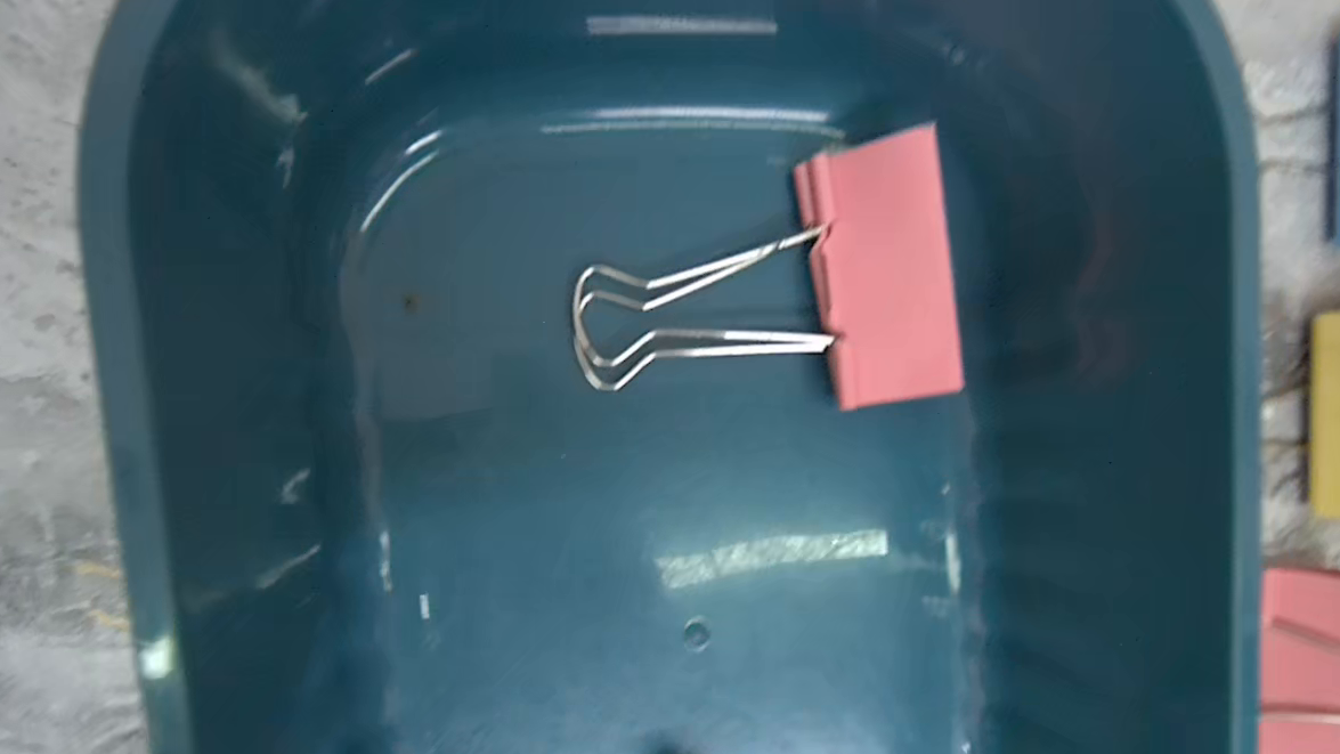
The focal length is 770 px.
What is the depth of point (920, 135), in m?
0.15
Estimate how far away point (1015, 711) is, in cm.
17.7
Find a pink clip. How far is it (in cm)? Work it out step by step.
Location: (883, 270)
Opposite edges: (813, 278), (950, 256)
Size in the image = √((950 − 813)² + (278 − 256)²) = 139 px
True size ≈ 2.7 cm
Distance from the camera = focal length × true size / size in the image = 770 × 2.7 / 139 = 15.0 cm
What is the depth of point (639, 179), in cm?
15.5
